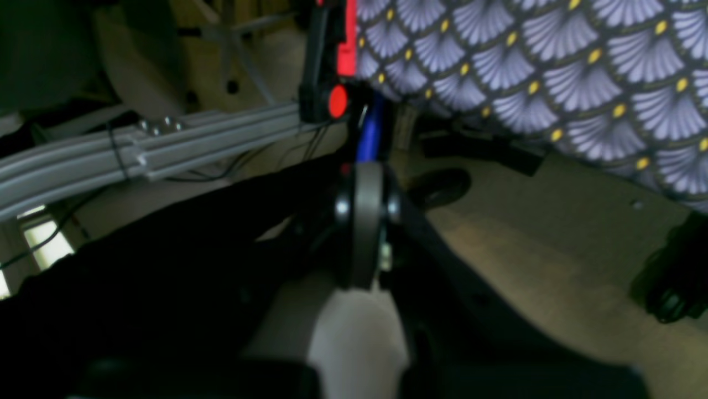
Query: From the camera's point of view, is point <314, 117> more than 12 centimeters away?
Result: Yes.
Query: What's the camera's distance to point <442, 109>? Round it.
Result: Approximately 20 centimeters.
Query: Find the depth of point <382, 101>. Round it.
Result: Approximately 30 centimeters.
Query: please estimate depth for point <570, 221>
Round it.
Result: Approximately 88 centimeters.
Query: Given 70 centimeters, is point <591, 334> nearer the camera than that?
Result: No.
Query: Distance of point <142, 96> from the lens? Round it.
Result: Approximately 97 centimeters.
